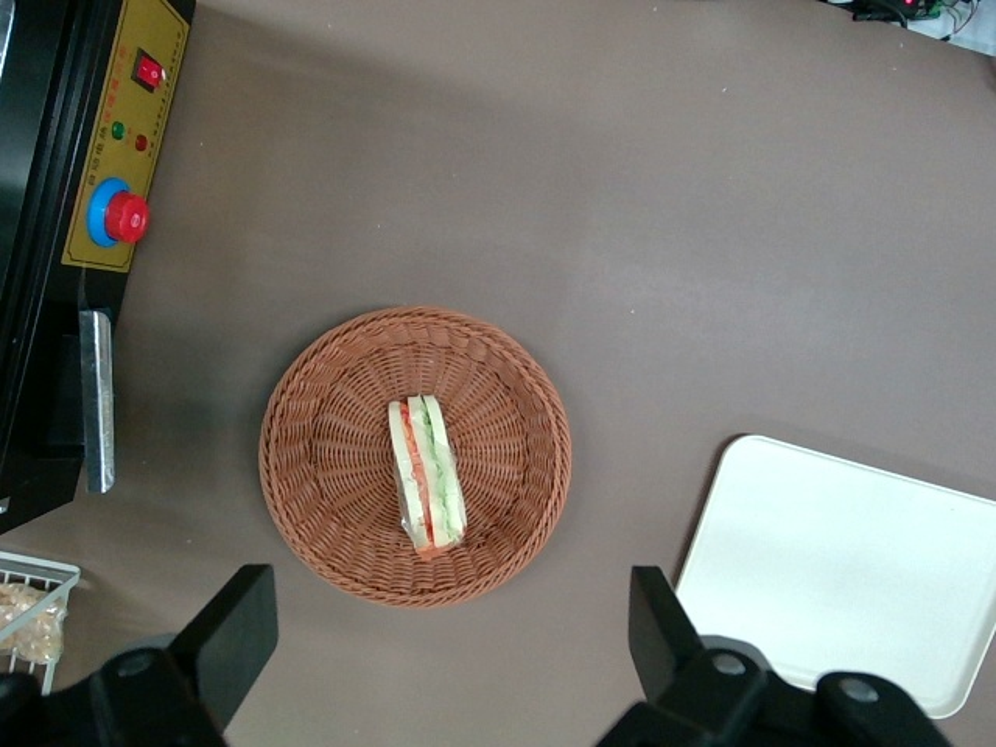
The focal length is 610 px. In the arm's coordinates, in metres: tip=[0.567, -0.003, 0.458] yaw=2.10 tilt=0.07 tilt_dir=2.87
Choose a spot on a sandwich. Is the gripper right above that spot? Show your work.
Sandwich: at (425, 475)
Spot straight below the gripper: (464, 383)
Offset right in the picture ≈ -0.036 m
Offset up in the picture ≈ -0.073 m
Picture right, in the arm's axes = (cos(yaw), sin(yaw)) = (cos(2.10), sin(2.10)) = (-0.505, 0.863)
Picture up, in the arm's axes = (-sin(yaw), cos(yaw)) = (-0.863, -0.505)
Move = offset right × picture right + offset up × picture up = -0.036 × (-0.505, 0.863) + (-0.073) × (-0.863, -0.505) = (0.081, 0.006) m
Goal = tip + move = (0.567, -0.003) + (0.081, 0.006) = (0.648, 0.003) m
Length of the move = √(0.081² + 0.006²) = 0.081 m
Lined up (within 0.02 m)? 0.081 ≥ 0.02, so no
